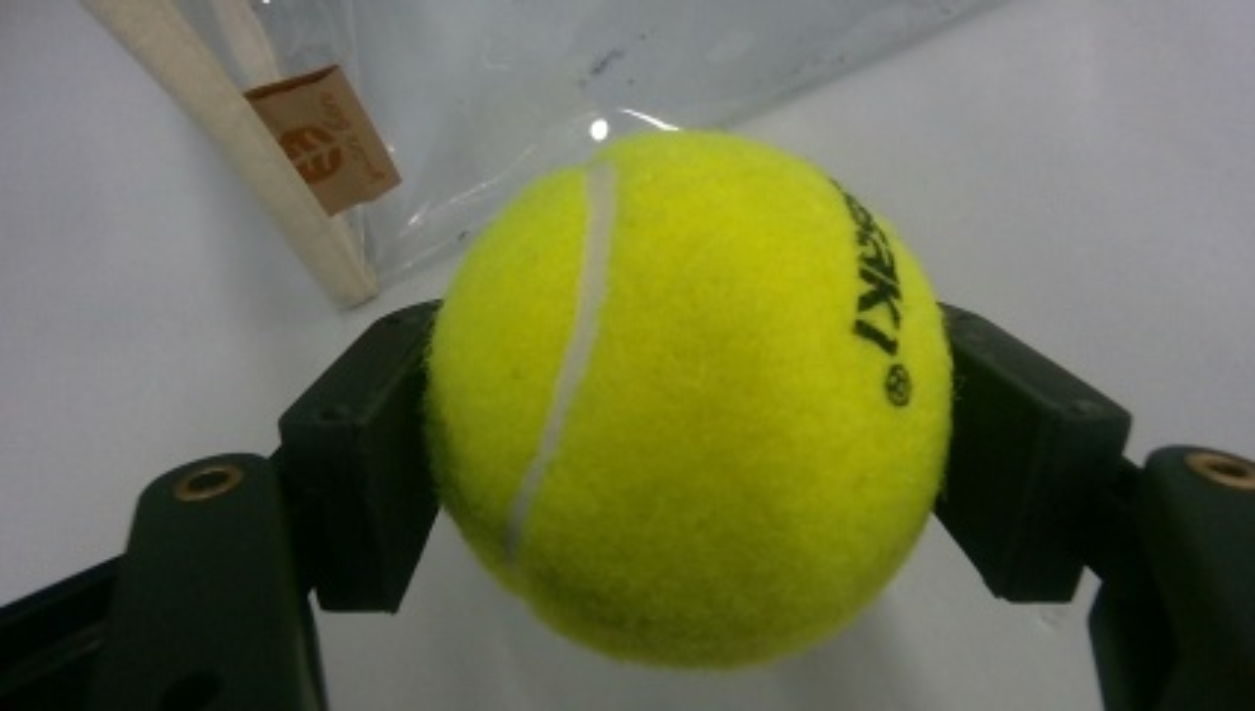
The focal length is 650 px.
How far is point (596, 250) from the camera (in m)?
0.068
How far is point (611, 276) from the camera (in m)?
0.066
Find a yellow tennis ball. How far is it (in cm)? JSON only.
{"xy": [691, 362], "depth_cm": 6.4}
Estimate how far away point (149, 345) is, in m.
0.166
